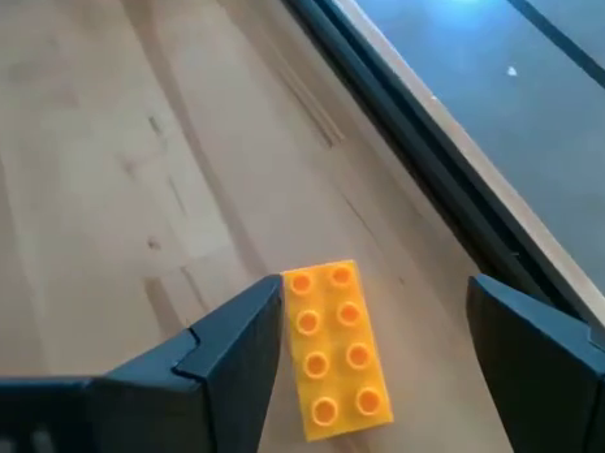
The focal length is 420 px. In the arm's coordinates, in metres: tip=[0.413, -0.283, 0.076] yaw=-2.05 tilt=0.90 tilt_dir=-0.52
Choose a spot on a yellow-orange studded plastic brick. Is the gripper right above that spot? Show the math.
Yellow-orange studded plastic brick: at (341, 388)
Spot straight below the gripper: (360, 348)
Gap right in the picture ≈ -0.007 m
Gap up in the picture ≈ -0.014 m
Picture right, in the arm's axes = (cos(yaw), sin(yaw)) = (cos(-2.05), sin(-2.05)) = (-0.461, -0.887)
Picture up, in the arm's axes = (-sin(yaw), cos(yaw)) = (0.887, -0.461)
Move = gap right × picture right + gap up × picture up = -0.007 × (-0.461, -0.887) + (-0.014) × (0.887, -0.461) = (-0.009, 0.013) m
Target = tip + move = (0.413, -0.283) + (-0.009, 0.013) = (0.404, -0.270) m
Length of the move = √((-0.009)² + 0.013²) = 0.016 m
Lined up (within 0.02 m)? 0.016 < 0.02, so yes
